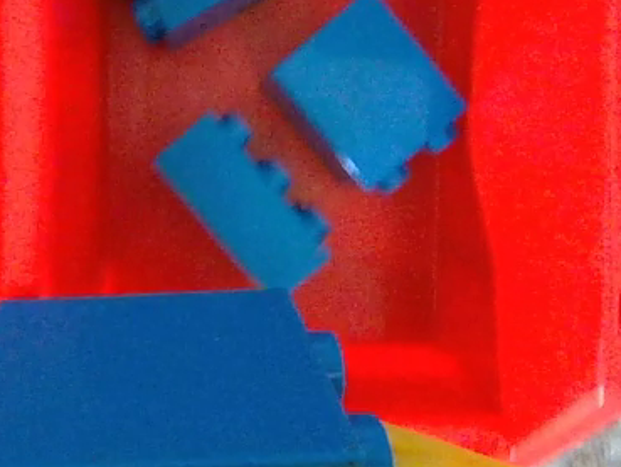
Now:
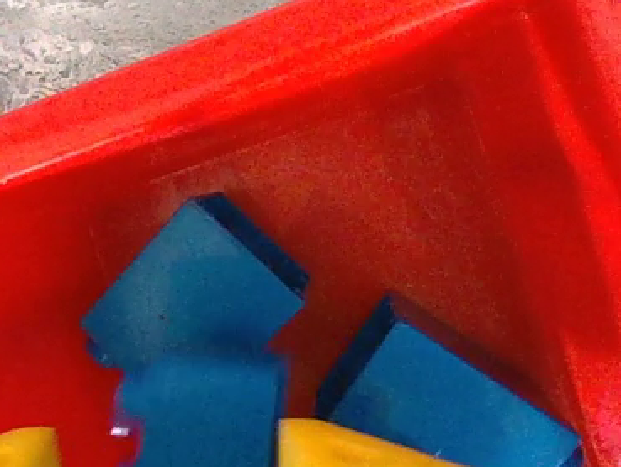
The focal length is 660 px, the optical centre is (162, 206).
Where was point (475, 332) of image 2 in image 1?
hidden
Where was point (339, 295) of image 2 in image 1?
[298, 9]
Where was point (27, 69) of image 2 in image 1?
out of view
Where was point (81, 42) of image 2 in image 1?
out of view
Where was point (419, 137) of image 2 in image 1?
out of view
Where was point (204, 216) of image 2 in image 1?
out of view
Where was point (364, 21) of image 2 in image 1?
out of view
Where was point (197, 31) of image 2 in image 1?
out of view
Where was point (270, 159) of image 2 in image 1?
out of view
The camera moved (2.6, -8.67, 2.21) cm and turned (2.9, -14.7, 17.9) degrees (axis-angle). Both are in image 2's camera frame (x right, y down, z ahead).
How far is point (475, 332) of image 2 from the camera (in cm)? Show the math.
In image 1: hidden, so can't triangulate
Depth by eye: about 15.1 cm
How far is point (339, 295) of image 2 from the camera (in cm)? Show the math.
In image 1: (298, 9)
Lens distortion: small
Corrected for the turn = (298, 9) rotated by (-2.9, 14.7, -17.9) degrees = (413, -31)
Disparity in y = -31 - 295 = -326 px
Pixels from centre = -31 - 206 = -237 px
Depth = (focal length * move down - pixels from centre * move ahead) / disparity = (660 * (-8.67) - (-237) * 2.21) / (-326) = (-5722.2 - (-523.77)) / (-326) = -5198.43 / (-326) = 15.9 cm
